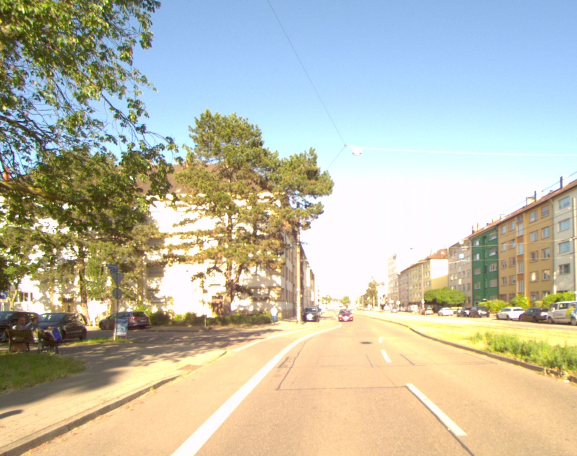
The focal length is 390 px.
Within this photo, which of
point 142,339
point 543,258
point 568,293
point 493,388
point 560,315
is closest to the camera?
point 493,388

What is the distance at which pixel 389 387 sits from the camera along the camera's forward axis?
7217mm

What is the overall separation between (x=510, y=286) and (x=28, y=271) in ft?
211

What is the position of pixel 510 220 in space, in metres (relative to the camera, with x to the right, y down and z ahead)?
(35.87, -1.21, 60.90)

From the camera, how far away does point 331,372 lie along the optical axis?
9.26m

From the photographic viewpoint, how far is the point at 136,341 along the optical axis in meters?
20.4

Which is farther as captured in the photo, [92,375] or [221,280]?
[221,280]

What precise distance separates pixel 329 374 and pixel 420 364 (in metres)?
2.60

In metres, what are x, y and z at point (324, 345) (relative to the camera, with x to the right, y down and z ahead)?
(1.54, 4.97, 15.84)

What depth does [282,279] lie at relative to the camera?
1830 inches

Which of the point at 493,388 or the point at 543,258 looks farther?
the point at 543,258

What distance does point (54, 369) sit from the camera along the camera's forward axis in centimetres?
961

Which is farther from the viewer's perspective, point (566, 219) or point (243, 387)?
point (566, 219)

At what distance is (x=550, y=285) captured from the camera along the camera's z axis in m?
47.7

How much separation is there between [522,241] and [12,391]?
63.4 meters

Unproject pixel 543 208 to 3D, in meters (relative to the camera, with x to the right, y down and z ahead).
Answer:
(34.85, -2.73, 51.46)

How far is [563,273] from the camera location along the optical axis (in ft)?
148

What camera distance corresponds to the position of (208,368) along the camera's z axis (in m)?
10.7

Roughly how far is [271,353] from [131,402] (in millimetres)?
7457

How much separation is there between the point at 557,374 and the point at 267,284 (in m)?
40.6

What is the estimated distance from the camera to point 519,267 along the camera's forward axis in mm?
56137

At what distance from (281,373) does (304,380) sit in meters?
1.10

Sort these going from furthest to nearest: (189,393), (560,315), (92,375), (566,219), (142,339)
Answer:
(566,219) > (560,315) > (142,339) > (92,375) > (189,393)
